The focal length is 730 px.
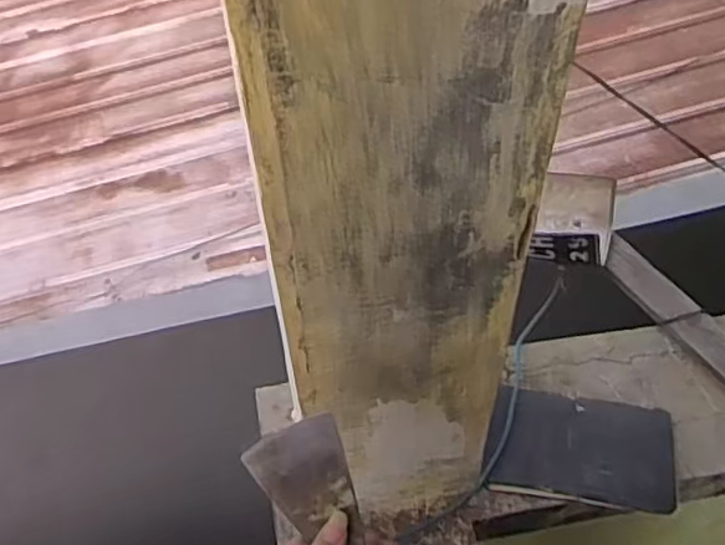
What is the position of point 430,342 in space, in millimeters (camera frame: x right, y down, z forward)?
(59, 61, 632)

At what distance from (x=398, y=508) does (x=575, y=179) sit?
22.14 inches

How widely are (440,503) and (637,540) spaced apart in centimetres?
56.0

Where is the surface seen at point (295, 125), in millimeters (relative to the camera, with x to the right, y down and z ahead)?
(-39, -85, 422)

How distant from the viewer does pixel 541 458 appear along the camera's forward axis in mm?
902

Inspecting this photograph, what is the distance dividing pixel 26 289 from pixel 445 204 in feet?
8.36

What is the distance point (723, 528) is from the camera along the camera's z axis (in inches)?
48.29

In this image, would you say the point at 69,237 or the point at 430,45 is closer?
the point at 430,45

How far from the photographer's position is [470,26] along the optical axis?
0.40 meters

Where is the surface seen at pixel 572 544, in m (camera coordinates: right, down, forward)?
(0.375, 0.485, 1.296)

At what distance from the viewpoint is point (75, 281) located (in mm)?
2682

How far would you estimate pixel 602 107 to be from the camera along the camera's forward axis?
9.086 ft

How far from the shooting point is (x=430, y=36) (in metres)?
0.40

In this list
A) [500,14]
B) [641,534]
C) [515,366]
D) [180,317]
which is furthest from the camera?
[180,317]

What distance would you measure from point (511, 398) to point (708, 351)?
295mm

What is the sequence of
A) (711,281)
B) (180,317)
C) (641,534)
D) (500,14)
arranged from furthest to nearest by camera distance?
(180,317), (711,281), (641,534), (500,14)

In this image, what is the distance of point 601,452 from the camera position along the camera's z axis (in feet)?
3.00

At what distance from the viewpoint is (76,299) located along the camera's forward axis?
2.62 m

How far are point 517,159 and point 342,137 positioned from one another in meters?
0.12

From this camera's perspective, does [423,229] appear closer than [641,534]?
Yes

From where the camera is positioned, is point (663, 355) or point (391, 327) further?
point (663, 355)

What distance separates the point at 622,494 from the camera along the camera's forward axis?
89.0 cm

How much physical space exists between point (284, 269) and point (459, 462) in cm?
42.4
